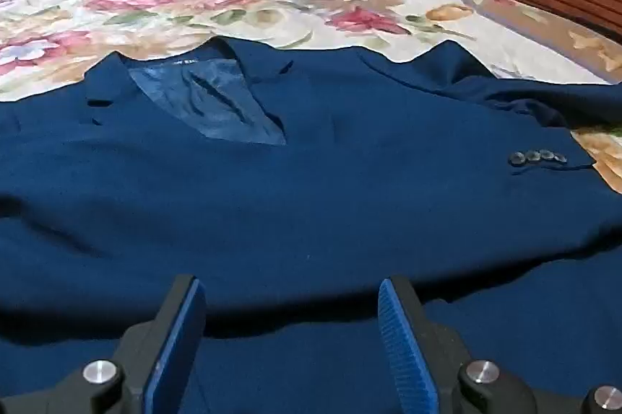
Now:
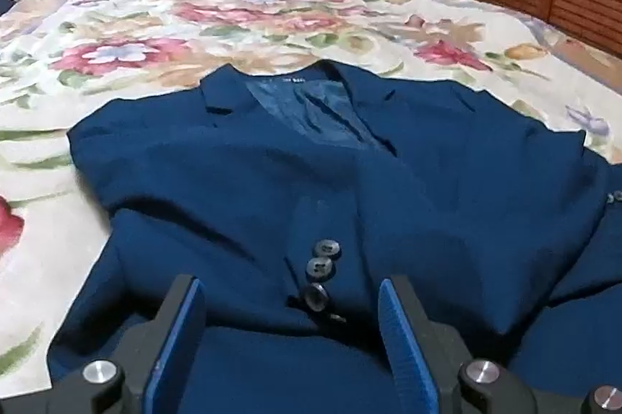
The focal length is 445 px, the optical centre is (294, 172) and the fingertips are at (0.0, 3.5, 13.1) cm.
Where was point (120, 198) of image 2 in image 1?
out of view
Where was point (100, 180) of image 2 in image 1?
out of view
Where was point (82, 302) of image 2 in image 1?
out of view
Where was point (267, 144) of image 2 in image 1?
[144, 134]
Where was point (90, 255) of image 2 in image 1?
out of view
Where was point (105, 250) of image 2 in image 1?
out of view
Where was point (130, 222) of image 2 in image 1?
out of view
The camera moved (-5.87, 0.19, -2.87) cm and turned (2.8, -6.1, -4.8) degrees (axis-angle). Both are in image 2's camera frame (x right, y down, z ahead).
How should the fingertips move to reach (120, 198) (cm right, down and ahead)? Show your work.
Match in image 1: out of view, so can't triangulate
Depth: about 24.7 cm
Right of the camera: about -10.3 cm
Down from the camera: about 1.5 cm
Offset = (right, down, depth) - fingertips = (-10.3, 1.5, 24.7) - (0.0, 3.5, 13.1) = (-10.3, -2.0, 11.6) cm
Between the fingers? no
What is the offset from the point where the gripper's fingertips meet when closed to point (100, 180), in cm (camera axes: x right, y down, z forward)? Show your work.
Match in image 1: out of view, so can't triangulate
Depth: about 26.4 cm
Right of the camera: about -12.3 cm
Down from the camera: about 0.5 cm
Offset = (right, down, depth) - fingertips = (-12.3, 0.5, 26.4) - (0.0, 3.5, 13.1) = (-12.3, -3.0, 13.3) cm
Between the fingers? no
